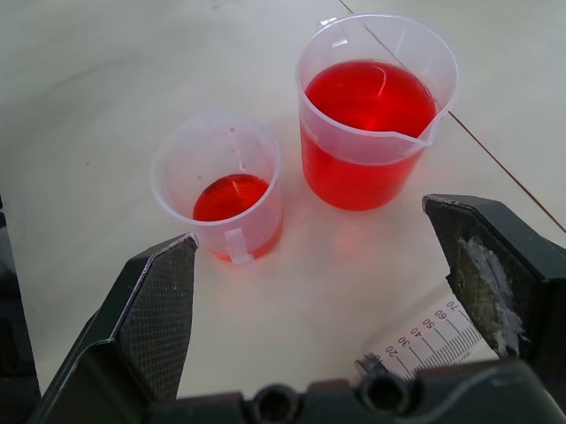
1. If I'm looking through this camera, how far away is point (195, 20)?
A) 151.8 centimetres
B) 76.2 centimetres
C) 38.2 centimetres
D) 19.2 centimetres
C
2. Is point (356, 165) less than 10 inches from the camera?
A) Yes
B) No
A
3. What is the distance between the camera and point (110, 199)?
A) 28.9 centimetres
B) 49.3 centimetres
A
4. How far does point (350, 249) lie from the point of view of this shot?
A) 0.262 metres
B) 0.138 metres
A
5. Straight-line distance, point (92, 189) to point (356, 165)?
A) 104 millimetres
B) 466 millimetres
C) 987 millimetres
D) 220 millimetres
D
